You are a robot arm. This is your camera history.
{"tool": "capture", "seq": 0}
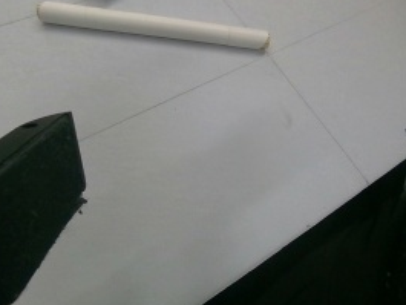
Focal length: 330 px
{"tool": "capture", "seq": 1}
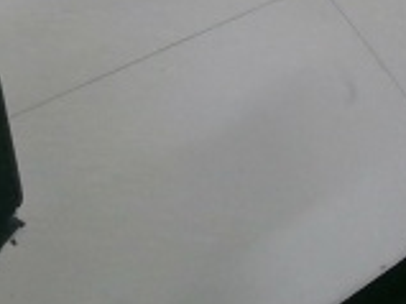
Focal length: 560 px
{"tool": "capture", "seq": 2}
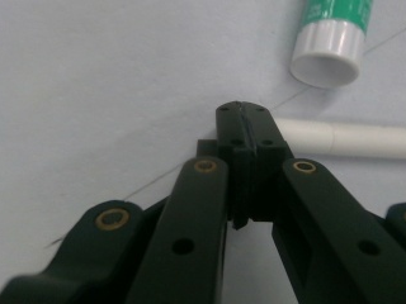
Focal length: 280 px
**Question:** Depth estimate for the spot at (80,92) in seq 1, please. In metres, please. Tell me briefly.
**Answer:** Around 0.192m.

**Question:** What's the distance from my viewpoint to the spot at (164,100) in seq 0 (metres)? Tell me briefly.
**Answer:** It's roughly 0.203m from the lens.

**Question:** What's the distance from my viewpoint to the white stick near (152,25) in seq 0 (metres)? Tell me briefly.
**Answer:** Approximately 0.214m.

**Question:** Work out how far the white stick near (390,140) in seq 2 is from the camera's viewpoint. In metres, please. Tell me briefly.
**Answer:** Estimated at 0.102m.

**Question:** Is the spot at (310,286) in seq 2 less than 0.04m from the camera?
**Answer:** no

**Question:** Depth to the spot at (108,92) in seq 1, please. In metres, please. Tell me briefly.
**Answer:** Close to 0.193m.

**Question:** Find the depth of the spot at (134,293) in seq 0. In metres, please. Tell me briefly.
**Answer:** Its depth is about 0.158m.

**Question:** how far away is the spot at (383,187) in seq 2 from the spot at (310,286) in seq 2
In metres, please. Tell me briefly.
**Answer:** Straight line: 0.072m.

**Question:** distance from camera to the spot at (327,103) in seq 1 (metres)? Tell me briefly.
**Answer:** I'd say 0.203m.

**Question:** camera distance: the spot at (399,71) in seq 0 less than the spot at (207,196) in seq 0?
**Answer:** no

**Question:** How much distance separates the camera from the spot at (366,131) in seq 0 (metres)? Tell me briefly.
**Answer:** 0.212m.

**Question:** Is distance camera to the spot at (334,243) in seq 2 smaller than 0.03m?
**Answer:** no

